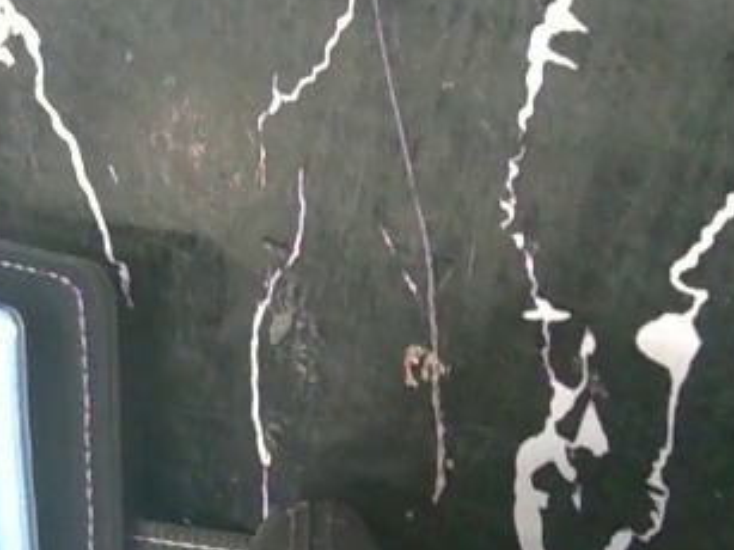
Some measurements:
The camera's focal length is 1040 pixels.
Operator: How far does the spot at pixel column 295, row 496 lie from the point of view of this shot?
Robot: Approx. 0.151 m.
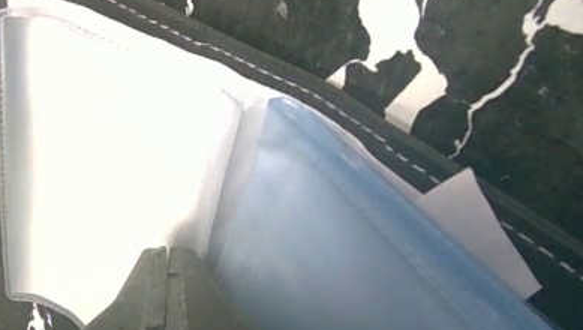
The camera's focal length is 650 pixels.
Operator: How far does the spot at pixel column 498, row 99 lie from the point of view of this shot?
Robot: Approx. 0.103 m.
